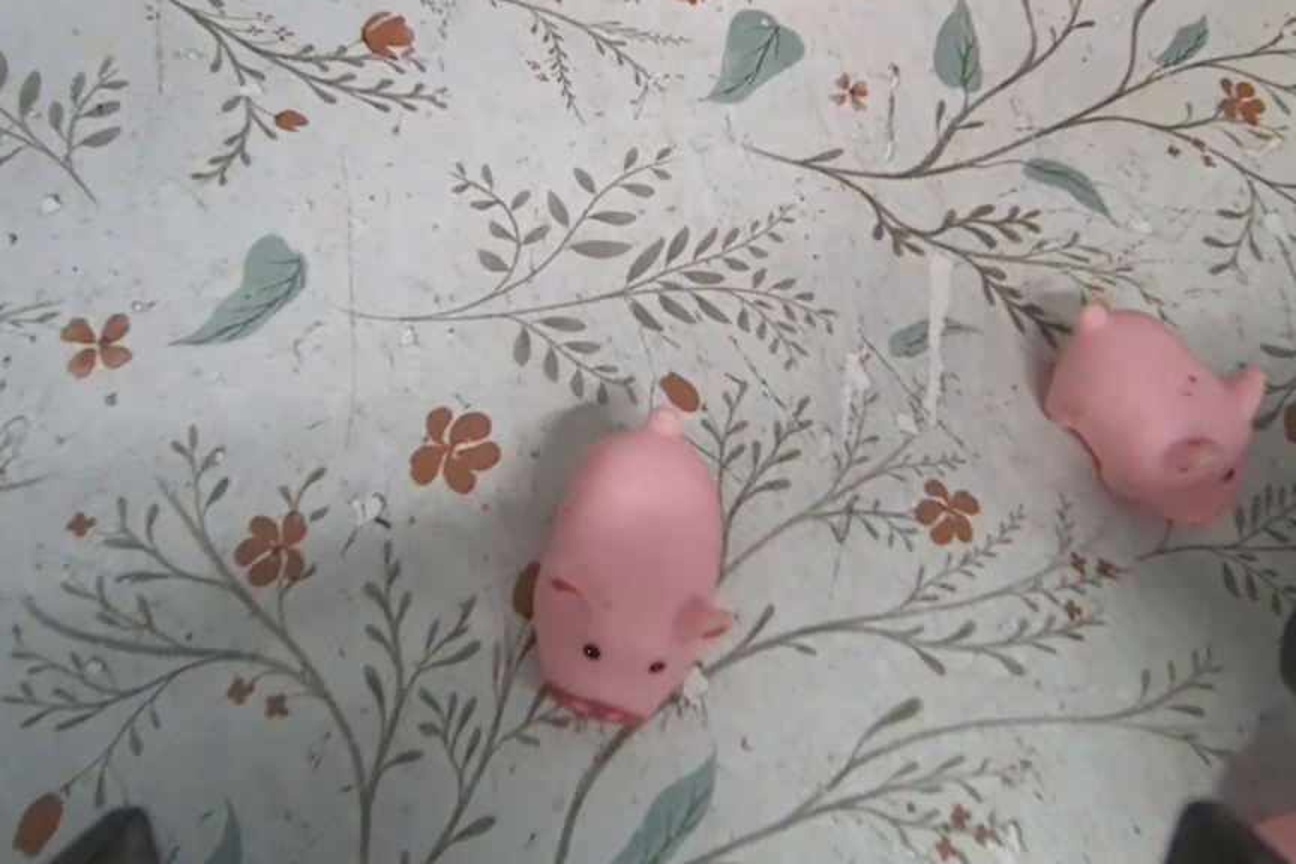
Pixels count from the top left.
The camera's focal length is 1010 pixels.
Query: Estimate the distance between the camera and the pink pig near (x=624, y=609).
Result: 6.6 inches
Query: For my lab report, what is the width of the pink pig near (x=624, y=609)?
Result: 1.2 inches
